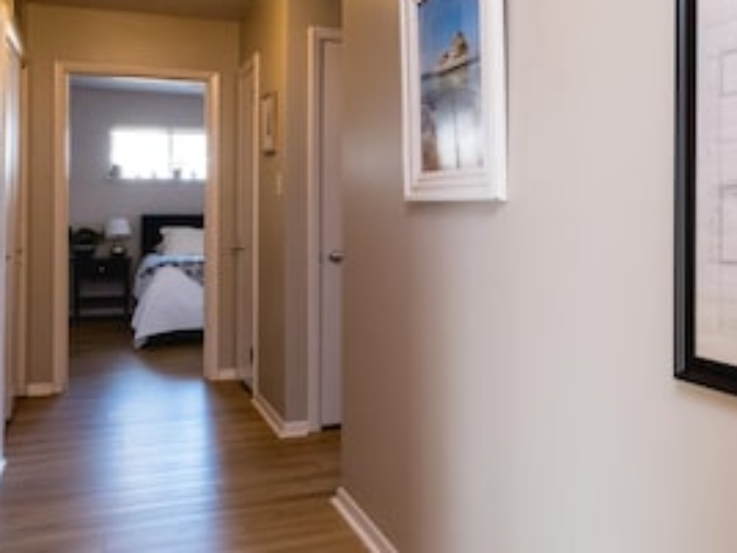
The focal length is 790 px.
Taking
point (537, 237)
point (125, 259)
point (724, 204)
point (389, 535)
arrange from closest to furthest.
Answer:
point (724, 204) < point (537, 237) < point (389, 535) < point (125, 259)

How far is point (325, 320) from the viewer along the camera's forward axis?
416 cm

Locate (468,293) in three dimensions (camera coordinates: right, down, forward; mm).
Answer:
(272, 39, 2077)

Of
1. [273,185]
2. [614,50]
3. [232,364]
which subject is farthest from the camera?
[232,364]

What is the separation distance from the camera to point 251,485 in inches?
136

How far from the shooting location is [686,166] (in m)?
1.20

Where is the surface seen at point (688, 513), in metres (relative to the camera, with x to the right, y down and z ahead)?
(0.53, 0.38, 1.28)

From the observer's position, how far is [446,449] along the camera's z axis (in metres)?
2.26

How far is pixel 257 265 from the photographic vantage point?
16.1ft

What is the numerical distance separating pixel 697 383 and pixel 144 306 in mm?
6138

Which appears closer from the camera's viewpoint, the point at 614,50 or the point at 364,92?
the point at 614,50

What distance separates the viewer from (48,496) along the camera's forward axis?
3384mm

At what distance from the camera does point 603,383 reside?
150cm

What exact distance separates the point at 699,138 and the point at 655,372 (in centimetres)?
42

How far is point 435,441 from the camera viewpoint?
2.33m

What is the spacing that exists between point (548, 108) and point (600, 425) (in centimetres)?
66

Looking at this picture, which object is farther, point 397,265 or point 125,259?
point 125,259

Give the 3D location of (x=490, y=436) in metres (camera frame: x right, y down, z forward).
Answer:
(0.31, 0.39, 1.99)

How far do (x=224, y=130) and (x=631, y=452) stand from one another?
449cm

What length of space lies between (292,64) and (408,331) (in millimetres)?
2059

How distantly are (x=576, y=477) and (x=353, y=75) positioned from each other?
1853 millimetres

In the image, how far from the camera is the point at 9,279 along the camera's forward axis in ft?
14.8

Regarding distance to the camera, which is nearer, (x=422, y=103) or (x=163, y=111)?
(x=422, y=103)
